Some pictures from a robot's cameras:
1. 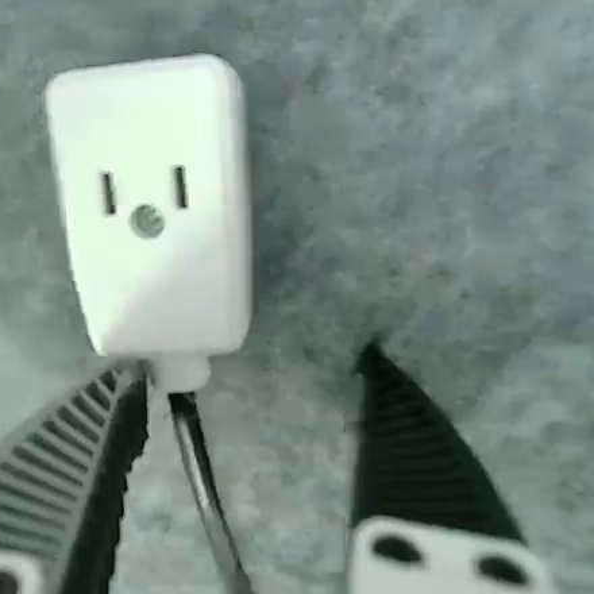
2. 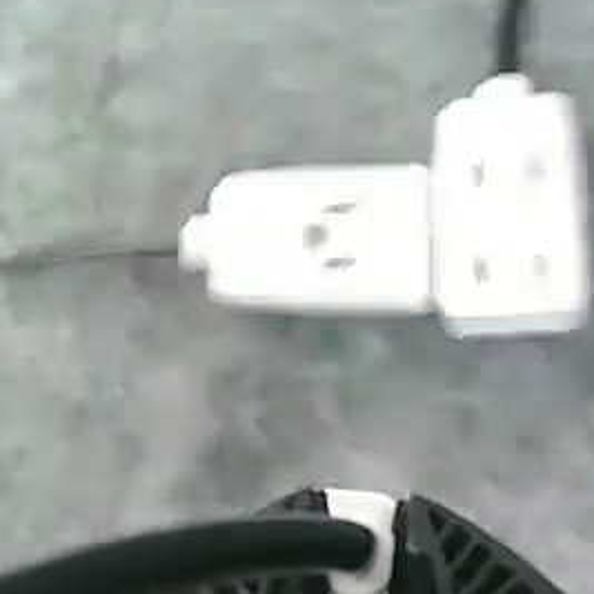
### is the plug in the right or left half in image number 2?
right

